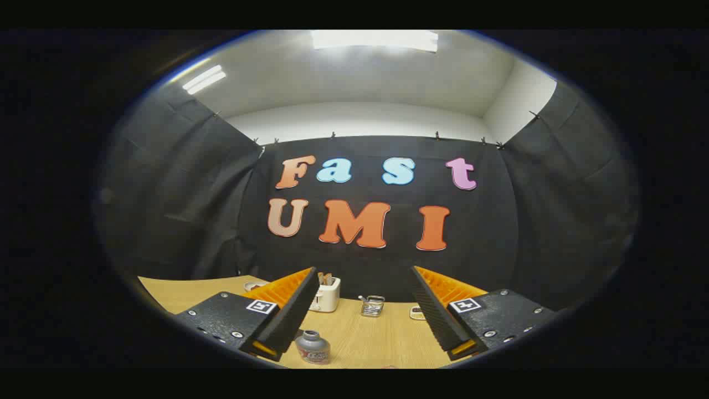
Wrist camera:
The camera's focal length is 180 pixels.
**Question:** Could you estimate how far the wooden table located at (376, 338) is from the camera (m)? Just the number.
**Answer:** 0.464

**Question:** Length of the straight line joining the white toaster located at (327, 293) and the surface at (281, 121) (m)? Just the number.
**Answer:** 2.041

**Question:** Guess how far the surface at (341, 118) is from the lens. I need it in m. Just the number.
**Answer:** 1.667

